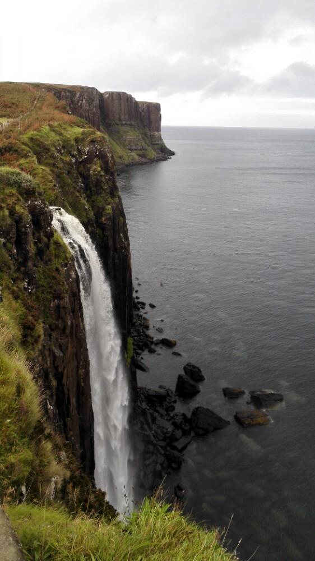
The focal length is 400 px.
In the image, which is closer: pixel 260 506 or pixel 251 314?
pixel 260 506

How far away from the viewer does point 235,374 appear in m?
46.4

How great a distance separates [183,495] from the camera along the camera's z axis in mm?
32250

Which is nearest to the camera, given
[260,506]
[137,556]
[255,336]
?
[137,556]

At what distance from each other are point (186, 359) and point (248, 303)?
16.6 m

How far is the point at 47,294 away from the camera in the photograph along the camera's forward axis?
21984mm

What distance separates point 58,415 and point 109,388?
570 inches

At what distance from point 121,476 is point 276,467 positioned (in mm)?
13595

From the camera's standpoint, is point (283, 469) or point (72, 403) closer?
point (72, 403)

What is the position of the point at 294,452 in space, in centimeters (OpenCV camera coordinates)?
(1239, 1553, 3591)

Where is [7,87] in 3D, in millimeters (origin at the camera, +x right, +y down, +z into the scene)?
(-27280, -35002, 72000)

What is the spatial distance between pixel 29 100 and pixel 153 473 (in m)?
57.7

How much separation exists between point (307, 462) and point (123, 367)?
1897cm

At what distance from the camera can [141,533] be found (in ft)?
25.4

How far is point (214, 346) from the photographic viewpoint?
51375 millimetres

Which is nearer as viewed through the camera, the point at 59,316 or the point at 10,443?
the point at 10,443

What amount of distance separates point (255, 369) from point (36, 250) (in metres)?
32.6

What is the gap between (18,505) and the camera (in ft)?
29.5

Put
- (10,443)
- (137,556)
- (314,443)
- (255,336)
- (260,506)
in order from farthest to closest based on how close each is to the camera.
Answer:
(255,336) > (314,443) > (260,506) > (10,443) > (137,556)

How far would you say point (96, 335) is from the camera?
3306 cm

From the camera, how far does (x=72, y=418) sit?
22984 millimetres

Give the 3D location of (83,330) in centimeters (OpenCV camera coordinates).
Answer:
(-513, 345, 2766)

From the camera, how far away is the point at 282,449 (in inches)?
1431
